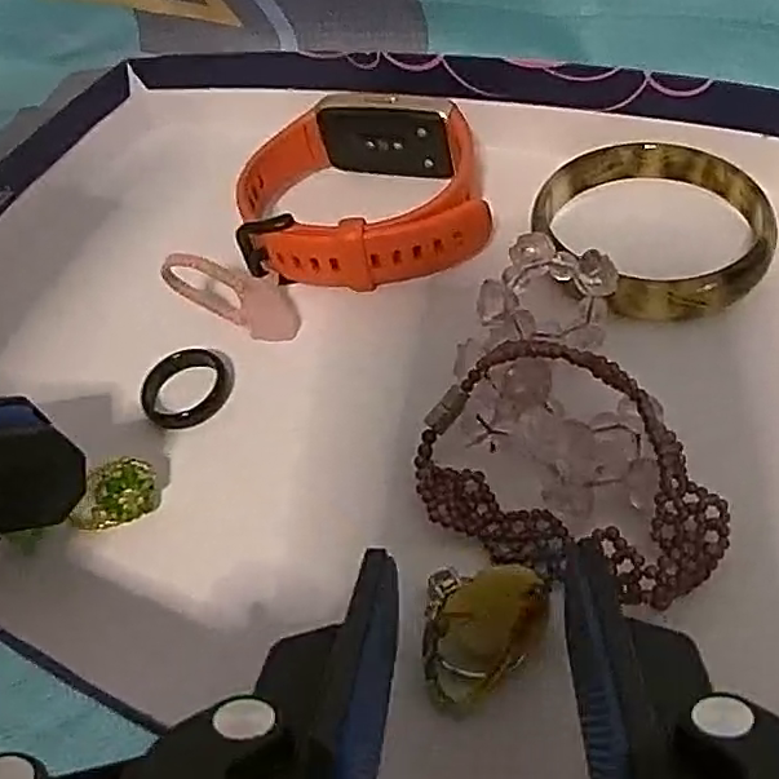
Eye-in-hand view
Operator: What's the grasp width for the amber pendant?
Robot: I'd estimate 1.9 cm.
Operator: The orange watch — depth?
Robot: Somewhere near 22.0 cm.
Operator: The orange watch @ (345, 133) and the amber pendant @ (482, 623): distance?
Robot: I get 15.1 cm.
